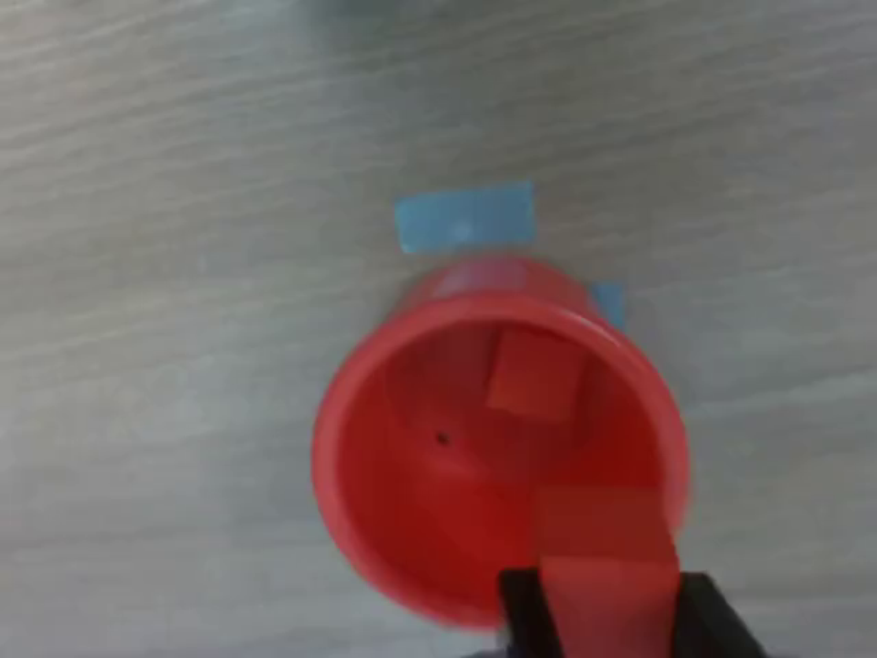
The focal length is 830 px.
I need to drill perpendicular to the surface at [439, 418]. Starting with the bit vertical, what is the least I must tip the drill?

8°

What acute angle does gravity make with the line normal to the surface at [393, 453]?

82°

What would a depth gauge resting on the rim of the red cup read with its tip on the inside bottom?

7 cm

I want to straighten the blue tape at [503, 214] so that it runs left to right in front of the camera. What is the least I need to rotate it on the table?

7°

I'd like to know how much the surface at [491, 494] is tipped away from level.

81°

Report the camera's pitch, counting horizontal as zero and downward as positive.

71°

